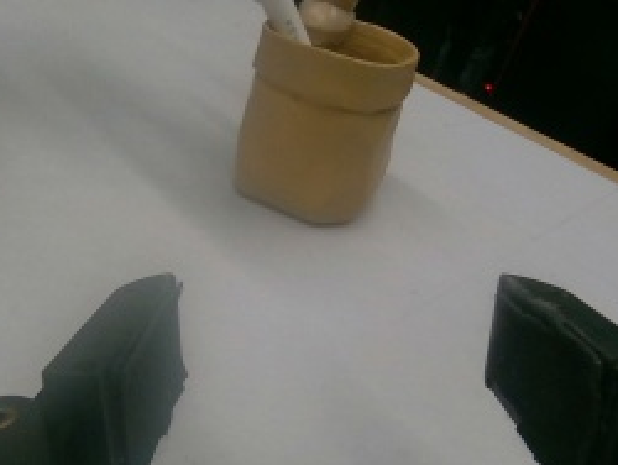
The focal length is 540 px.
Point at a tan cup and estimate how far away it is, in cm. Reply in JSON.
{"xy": [327, 92], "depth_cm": 21.2}
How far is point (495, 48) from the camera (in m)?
1.784
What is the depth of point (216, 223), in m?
0.240
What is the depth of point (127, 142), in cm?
28.1
